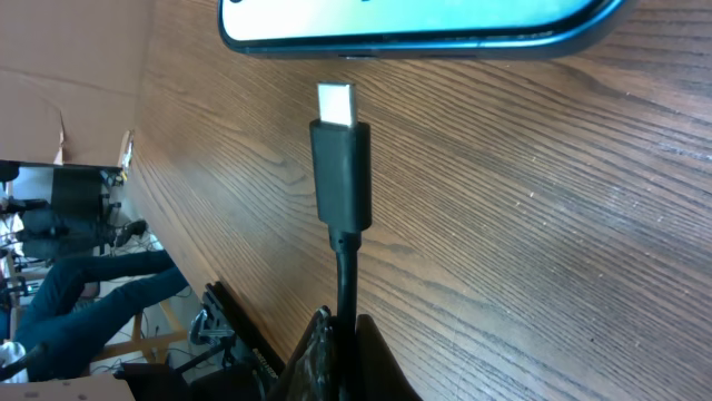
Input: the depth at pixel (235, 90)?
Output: The depth is 46.1 centimetres.
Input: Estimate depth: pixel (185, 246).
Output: It's roughly 55.9 centimetres from the lens.
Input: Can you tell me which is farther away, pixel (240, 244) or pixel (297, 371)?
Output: Pixel (240, 244) is deeper.
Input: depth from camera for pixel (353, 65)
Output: Close to 33.0 centimetres.
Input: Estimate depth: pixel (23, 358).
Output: 124.1 centimetres or so.
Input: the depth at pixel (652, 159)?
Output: 19.2 centimetres, roughly.
